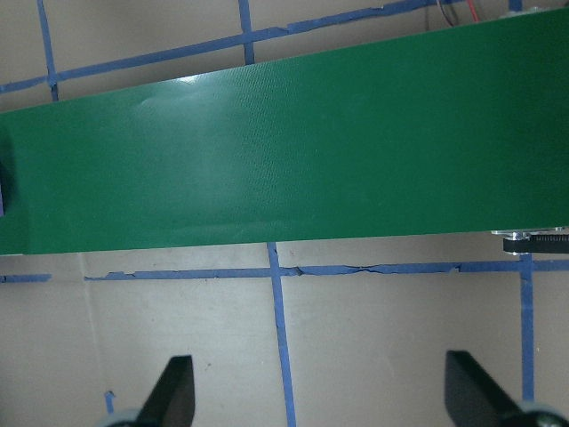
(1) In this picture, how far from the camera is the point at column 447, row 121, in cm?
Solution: Approximately 30.6 centimetres.
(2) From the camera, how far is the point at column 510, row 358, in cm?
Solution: Approximately 39.0 centimetres.
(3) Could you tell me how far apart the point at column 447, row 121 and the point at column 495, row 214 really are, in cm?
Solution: Approximately 7.9 centimetres.
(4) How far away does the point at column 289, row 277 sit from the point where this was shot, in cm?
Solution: Approximately 43.7 centimetres.
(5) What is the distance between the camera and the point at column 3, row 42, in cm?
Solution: Approximately 48.0 centimetres.
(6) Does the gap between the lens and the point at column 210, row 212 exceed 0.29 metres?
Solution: Yes.
